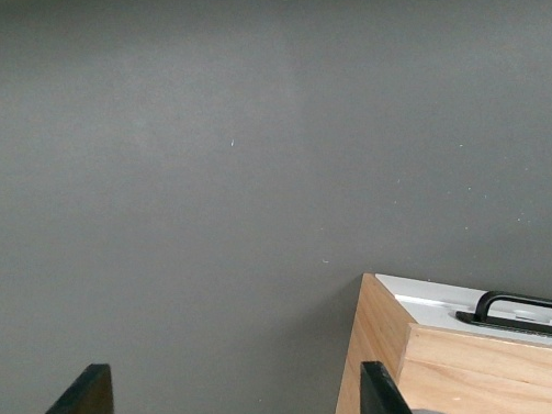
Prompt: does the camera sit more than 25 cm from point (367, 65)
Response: yes

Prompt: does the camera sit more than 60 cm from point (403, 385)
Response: no

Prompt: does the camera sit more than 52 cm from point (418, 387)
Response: no

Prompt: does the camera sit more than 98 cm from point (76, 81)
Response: no

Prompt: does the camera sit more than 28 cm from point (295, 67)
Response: yes

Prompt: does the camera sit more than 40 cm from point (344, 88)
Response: yes

